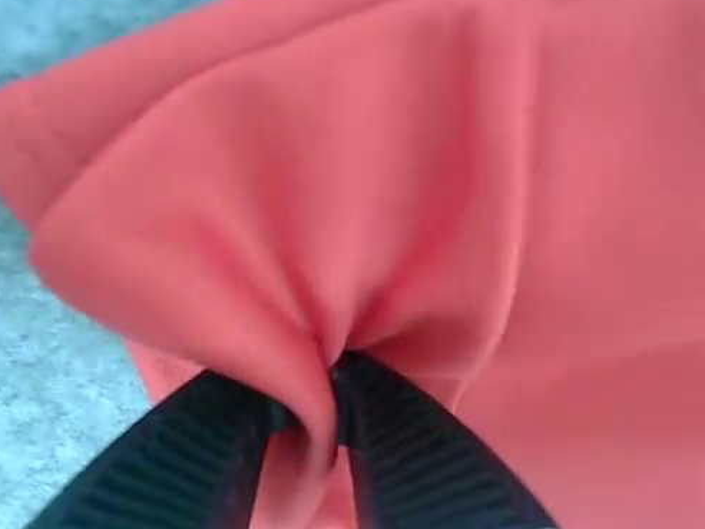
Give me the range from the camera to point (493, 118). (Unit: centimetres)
about 8.5 centimetres

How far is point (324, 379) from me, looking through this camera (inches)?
about 4.6 inches

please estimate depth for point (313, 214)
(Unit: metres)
about 0.096 metres

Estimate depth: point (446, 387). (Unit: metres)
about 0.122 metres

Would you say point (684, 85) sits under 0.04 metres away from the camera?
no

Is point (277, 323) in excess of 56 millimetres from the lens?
yes

